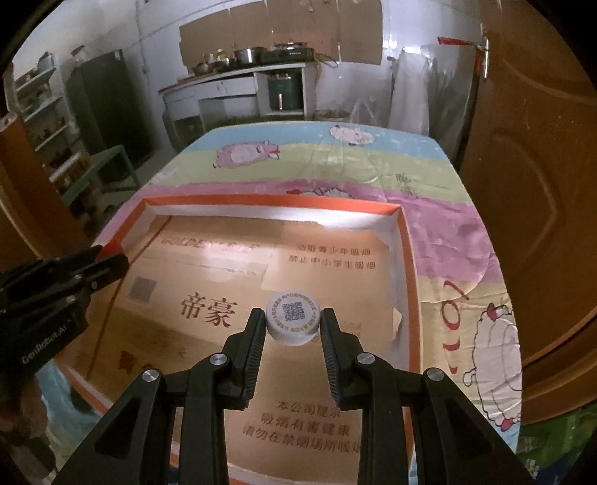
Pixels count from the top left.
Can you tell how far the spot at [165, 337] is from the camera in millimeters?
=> 155 mm
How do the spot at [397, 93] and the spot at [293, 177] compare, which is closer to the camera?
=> the spot at [293, 177]
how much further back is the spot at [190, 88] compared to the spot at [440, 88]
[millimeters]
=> 278 mm
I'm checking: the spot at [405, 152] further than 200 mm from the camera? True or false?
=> true
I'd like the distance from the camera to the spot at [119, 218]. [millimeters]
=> 278 mm
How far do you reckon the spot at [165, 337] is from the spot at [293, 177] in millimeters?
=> 239 mm
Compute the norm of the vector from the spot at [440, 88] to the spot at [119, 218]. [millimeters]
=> 1763 mm
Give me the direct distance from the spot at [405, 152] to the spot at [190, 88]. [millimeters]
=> 1715 mm
